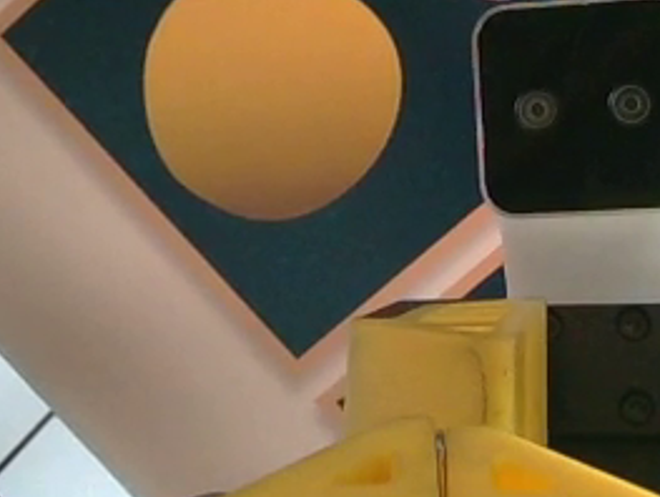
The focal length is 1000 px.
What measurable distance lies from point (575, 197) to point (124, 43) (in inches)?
21.64

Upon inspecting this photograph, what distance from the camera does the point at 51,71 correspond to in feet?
2.294

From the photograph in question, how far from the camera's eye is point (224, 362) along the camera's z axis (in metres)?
0.740

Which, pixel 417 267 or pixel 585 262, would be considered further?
pixel 417 267

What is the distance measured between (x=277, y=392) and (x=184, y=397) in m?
0.068

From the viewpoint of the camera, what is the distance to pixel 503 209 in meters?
0.193

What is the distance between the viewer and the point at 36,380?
0.717 metres

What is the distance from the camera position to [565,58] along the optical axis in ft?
0.616

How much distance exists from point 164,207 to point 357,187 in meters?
0.138

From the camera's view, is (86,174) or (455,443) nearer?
(455,443)

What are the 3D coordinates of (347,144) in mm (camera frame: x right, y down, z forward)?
(13, -73, 688)

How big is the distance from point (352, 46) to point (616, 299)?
0.501 metres

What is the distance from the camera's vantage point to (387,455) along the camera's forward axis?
0.282 feet

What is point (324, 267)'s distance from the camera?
28.09 inches

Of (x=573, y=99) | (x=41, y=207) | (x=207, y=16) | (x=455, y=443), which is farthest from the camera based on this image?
(x=41, y=207)

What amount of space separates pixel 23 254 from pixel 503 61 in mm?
601

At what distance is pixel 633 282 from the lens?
0.626 feet

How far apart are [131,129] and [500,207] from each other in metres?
0.544

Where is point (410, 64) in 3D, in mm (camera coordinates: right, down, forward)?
(55, -126, 667)

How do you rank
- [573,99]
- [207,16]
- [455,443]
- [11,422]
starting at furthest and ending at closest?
[207,16]
[11,422]
[573,99]
[455,443]

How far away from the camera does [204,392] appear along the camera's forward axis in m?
0.748

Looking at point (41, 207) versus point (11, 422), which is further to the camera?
point (41, 207)

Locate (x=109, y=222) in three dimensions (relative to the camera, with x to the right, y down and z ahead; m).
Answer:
(-0.155, -0.020, 0.723)
